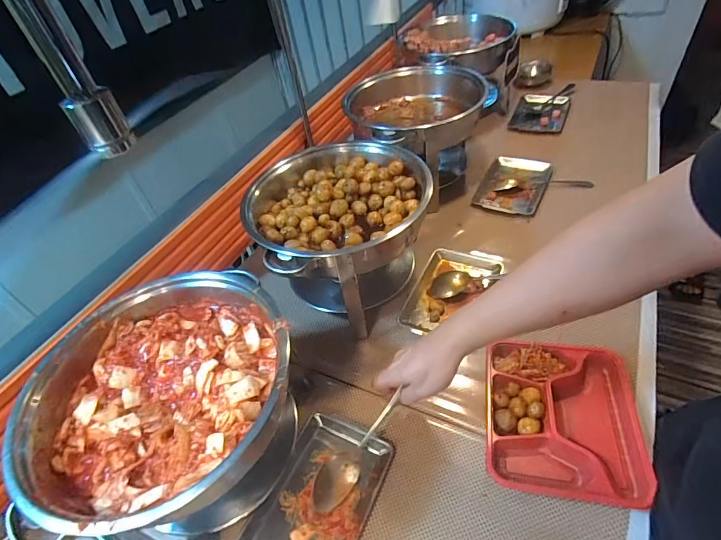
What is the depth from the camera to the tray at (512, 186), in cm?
96.2
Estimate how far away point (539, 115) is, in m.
1.173
